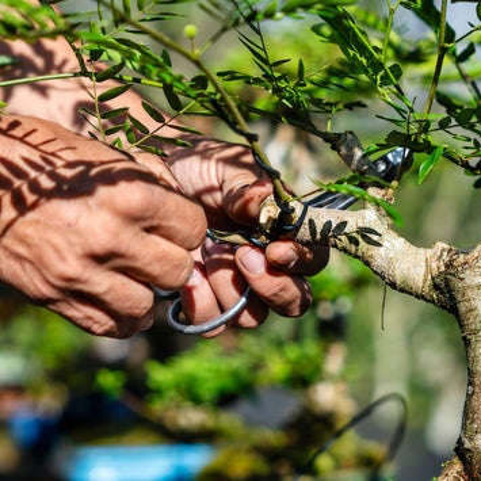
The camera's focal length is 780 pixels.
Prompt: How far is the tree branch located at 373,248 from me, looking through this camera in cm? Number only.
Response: 41.2

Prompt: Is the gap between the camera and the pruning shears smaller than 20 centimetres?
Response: no

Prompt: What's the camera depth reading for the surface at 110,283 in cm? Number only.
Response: 45.4

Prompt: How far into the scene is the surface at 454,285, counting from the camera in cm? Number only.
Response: 39.4

